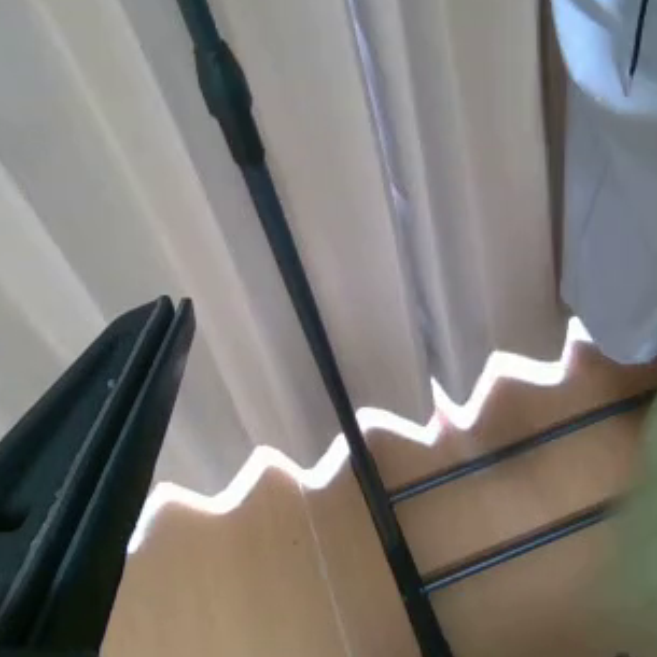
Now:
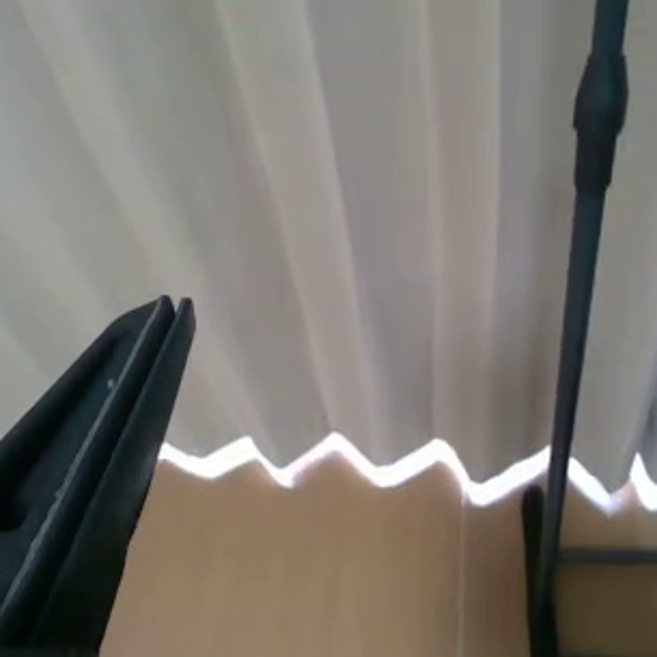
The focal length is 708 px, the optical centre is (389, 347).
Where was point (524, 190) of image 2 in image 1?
[225, 186]
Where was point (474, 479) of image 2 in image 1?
[306, 466]
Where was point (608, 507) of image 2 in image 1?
[426, 439]
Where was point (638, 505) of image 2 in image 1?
[451, 427]
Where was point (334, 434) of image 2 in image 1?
[162, 483]
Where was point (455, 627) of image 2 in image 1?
[330, 603]
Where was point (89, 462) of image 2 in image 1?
on the gripper
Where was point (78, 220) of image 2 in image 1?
out of view
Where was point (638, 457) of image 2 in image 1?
[436, 386]
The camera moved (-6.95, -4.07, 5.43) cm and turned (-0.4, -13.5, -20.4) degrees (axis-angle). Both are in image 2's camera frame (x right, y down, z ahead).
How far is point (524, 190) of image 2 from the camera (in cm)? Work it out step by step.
In image 1: (225, 186)
Lens distortion: small
Without the rotation = (225, 186) rotated by (0.4, 13.5, 20.4) degrees = (457, 166)
Shift in x = 457 - 524 = -67 px
Pixels from centre = 457 - 389 = 68 px
Depth = (focal length * move right - pixels from centre * move ahead) / shift = (708 * (-6.95) - 68 * 5.43) / (-67) = (-4920.6 - 369.24) / (-67) = -5289.84 / (-67) = 79.0 cm
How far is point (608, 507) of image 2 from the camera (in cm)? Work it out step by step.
In image 1: (426, 439)
Lens distortion: small
Without the rotation = (426, 439) rotated by (0.4, 13.5, 20.4) degrees = (559, 475)
Shift in x = 559 - 608 = -49 px
Pixels from centre = 559 - 389 = 170 px
Depth = (focal length * move right - pixels from centre * move ahead) / shift = (708 * (-6.95) - 170 * 5.43) / (-49) = (-4920.6 - 923.1) / (-49) = -5843.7 / (-49) = 119.3 cm
